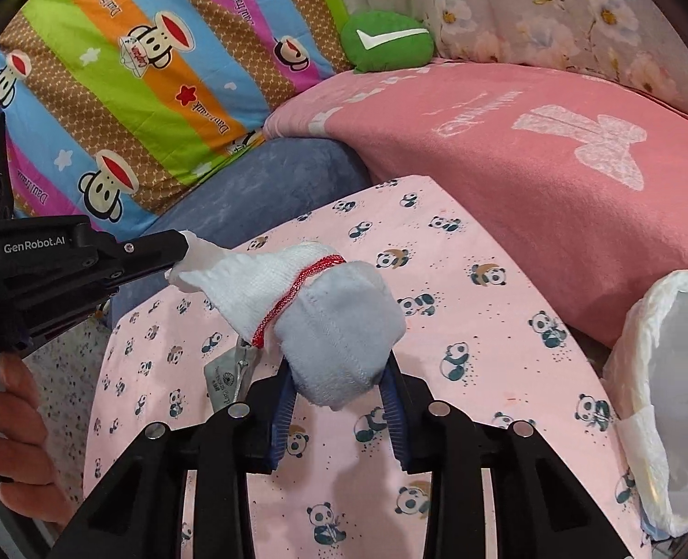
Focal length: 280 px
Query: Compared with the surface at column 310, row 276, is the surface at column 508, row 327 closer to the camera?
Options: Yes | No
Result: No
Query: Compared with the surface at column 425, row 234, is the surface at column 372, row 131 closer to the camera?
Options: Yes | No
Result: No
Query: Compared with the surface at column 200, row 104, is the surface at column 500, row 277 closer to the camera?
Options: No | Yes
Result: Yes
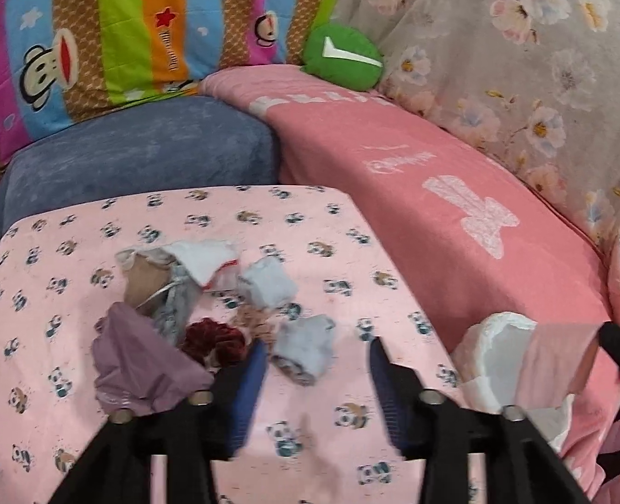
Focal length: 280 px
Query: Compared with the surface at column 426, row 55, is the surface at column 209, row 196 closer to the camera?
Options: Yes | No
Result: Yes
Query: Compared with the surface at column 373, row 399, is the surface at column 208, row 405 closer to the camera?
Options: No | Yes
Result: Yes
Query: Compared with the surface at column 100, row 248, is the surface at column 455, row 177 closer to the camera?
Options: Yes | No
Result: No
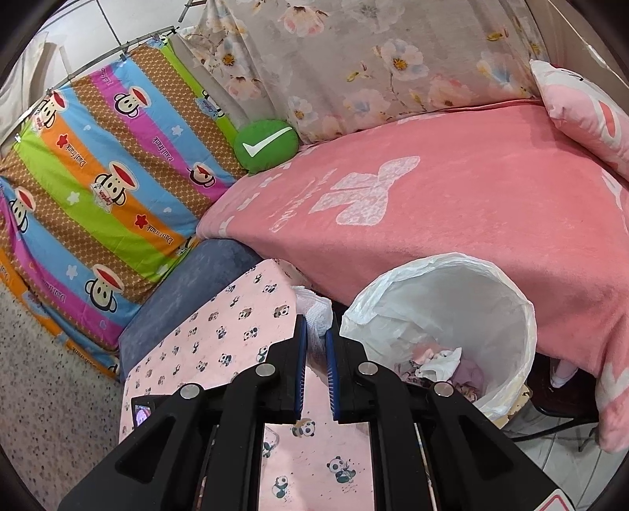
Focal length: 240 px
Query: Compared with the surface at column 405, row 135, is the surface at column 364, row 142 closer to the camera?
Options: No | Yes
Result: No
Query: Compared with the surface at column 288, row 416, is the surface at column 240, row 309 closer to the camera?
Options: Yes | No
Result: No
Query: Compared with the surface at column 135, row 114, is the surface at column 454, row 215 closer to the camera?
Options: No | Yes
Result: Yes
